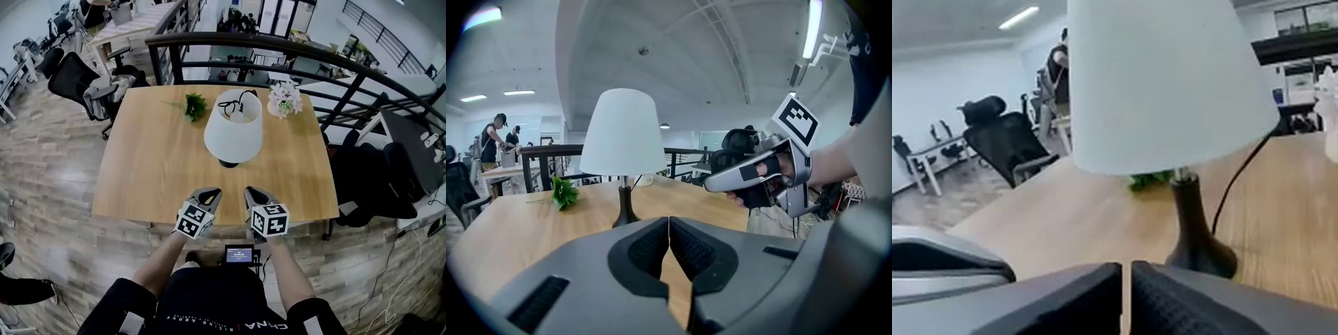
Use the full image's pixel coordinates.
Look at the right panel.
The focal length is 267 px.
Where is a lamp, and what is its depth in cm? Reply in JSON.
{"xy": [1163, 73], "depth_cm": 19.4}
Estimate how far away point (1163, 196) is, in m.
0.584
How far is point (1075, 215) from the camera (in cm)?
60.0
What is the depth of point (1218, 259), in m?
0.320
